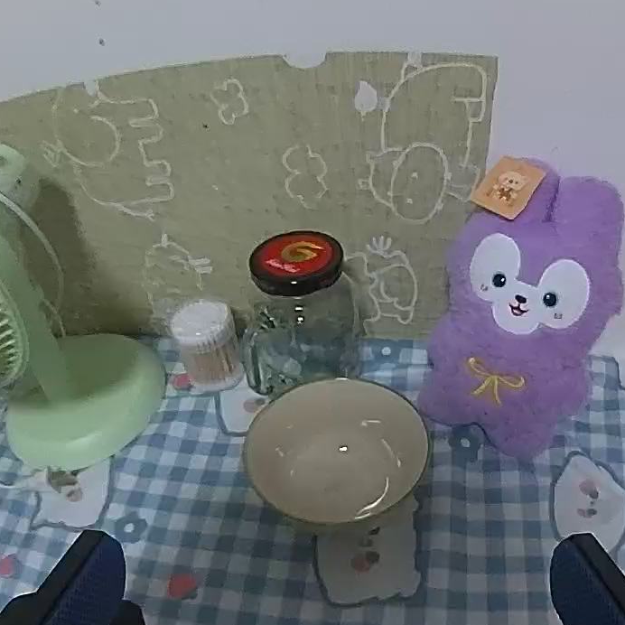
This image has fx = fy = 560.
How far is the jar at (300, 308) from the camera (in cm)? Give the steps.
True span: about 8.0 cm
Edge pixels: (251, 321), (352, 295)
Span in pixels = sqrt((352 - 251)^2 + (321 - 295)^2) = 104 px
Depth = focal length * true span / span in pixels = 560 * 8.0 / 104 = 43.1 cm
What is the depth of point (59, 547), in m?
0.40
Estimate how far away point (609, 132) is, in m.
0.36
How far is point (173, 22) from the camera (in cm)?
33.9
